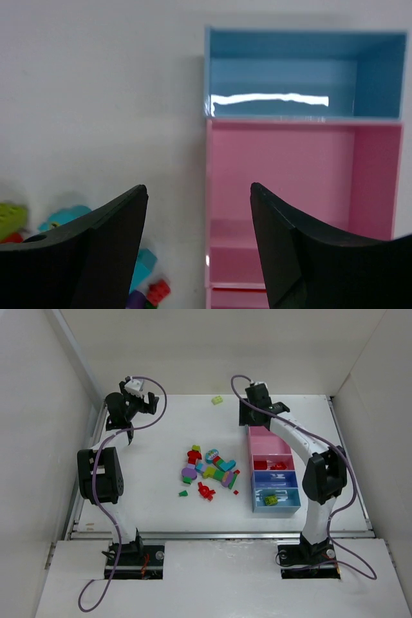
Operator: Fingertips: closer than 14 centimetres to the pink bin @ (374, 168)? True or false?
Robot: false
